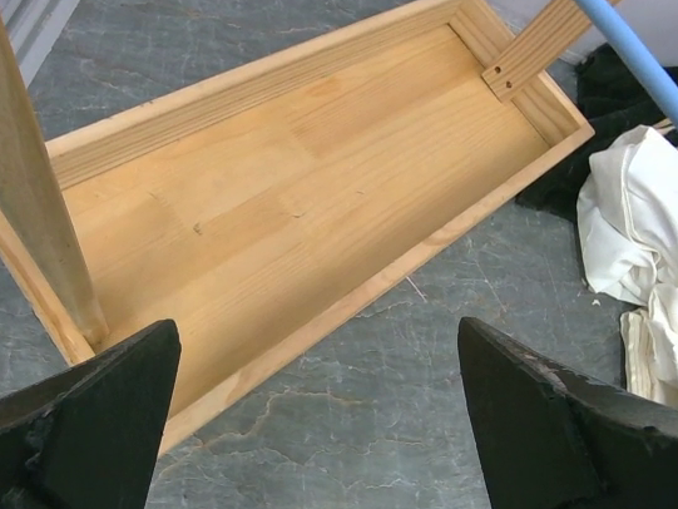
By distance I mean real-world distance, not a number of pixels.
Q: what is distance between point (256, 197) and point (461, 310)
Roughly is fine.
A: My estimate is 22 cm.
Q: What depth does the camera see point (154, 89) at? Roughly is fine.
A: 46 cm from the camera.
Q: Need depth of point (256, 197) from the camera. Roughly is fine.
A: Approximately 45 cm.
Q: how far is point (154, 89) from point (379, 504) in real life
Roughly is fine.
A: approx 42 cm
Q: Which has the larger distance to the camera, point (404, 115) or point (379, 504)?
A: Point (404, 115) is further.
